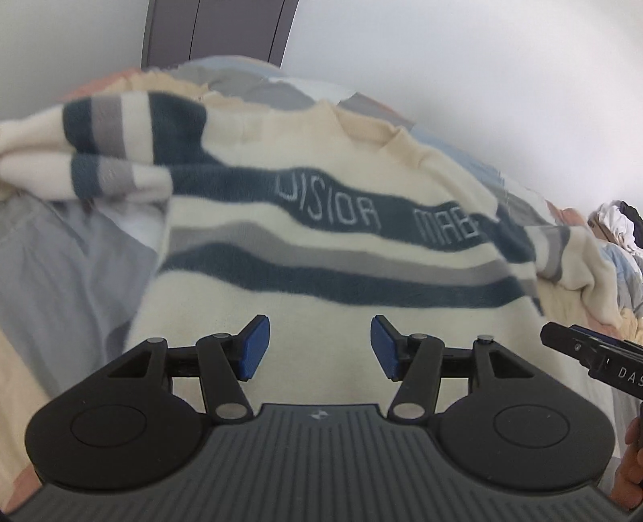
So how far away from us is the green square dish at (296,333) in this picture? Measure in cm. Not in frame.
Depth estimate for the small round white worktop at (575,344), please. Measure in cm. No small round white worktop visible.
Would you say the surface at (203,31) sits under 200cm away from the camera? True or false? True.
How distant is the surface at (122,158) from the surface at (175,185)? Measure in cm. 8.1
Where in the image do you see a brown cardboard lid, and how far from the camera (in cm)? Brown cardboard lid not visible.
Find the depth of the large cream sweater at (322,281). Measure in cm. 24.1
